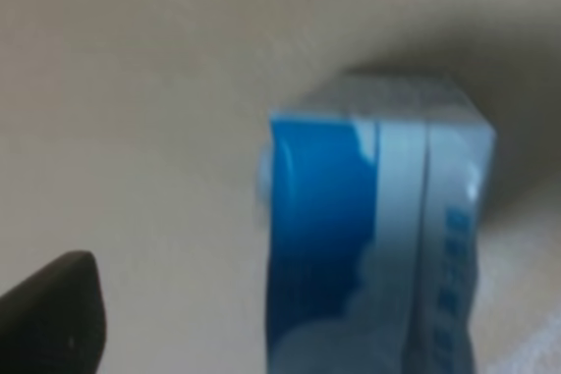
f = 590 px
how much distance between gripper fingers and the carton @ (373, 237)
2.0 centimeters
